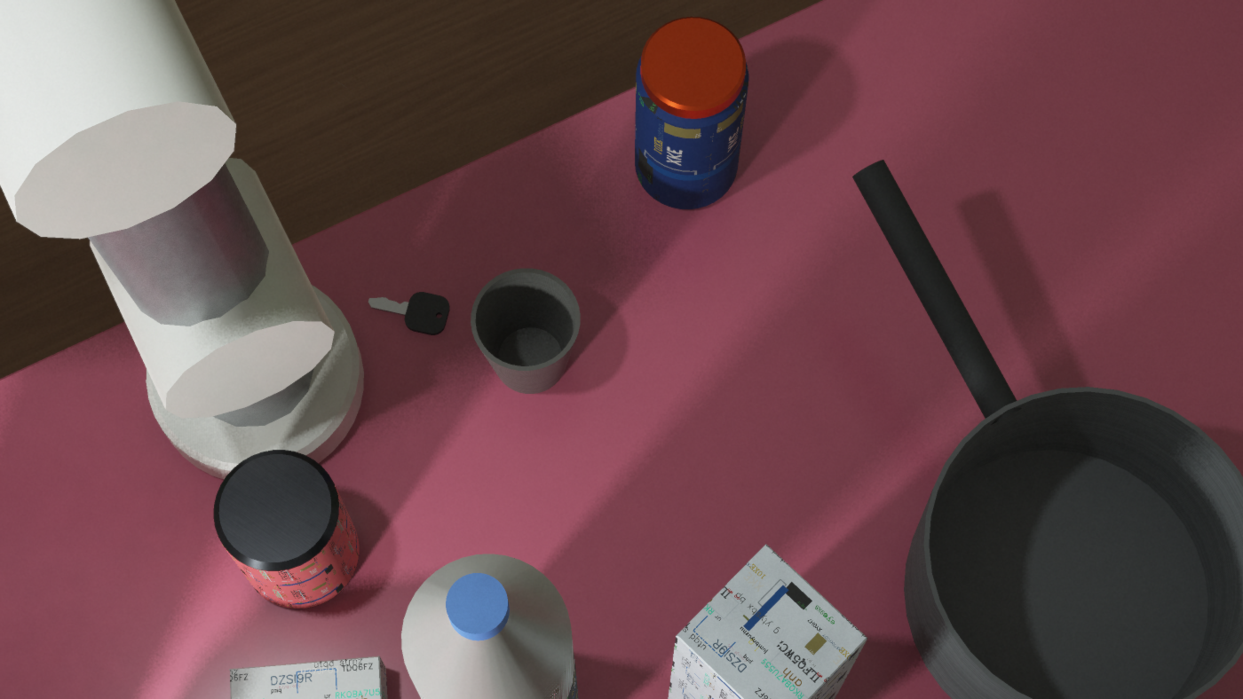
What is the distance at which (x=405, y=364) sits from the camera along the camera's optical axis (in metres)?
1.385

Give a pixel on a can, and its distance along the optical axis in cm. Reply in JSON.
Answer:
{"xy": [287, 529], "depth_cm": 123.5}

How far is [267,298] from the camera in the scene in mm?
1165

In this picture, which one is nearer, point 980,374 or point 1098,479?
point 980,374

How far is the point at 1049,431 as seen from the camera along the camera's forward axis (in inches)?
52.18

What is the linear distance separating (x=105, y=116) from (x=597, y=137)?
59.3 centimetres

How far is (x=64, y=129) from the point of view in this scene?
88.4cm

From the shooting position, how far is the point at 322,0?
2204mm

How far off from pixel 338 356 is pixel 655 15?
944 millimetres

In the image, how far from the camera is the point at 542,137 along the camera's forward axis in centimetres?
144.0

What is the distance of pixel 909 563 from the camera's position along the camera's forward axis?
131.1cm

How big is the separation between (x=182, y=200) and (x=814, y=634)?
40.0 centimetres

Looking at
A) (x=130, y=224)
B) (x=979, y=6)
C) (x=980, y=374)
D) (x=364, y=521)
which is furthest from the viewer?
(x=979, y=6)

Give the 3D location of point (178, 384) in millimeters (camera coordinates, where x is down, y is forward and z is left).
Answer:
(19, 1166, 245)

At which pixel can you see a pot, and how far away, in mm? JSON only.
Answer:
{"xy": [1065, 528], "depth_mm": 1344}

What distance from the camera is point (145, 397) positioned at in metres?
1.377

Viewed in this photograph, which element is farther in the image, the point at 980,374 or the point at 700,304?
the point at 700,304

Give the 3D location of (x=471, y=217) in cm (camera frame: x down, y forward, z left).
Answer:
(-8.9, 142.0, 10.1)

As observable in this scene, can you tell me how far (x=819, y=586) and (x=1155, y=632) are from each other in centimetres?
21.2
